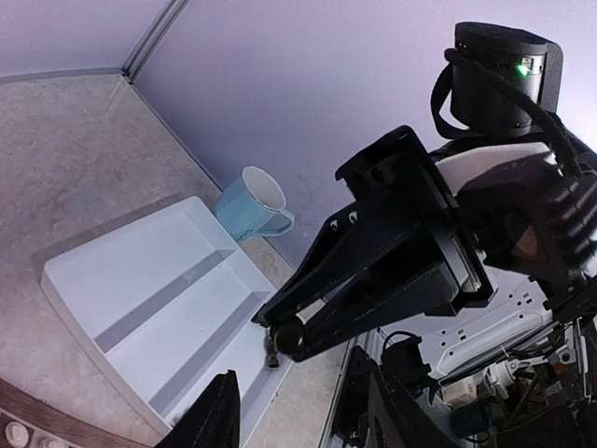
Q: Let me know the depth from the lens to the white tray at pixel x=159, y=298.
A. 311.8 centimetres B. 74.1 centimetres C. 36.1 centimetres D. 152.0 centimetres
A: C. 36.1 centimetres
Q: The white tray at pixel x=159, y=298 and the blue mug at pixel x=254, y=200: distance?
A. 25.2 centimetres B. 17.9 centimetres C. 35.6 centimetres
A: B. 17.9 centimetres
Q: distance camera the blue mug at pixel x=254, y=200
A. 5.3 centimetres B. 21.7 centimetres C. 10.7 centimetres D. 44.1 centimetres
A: D. 44.1 centimetres
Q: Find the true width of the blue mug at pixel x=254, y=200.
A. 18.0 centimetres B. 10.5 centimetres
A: B. 10.5 centimetres
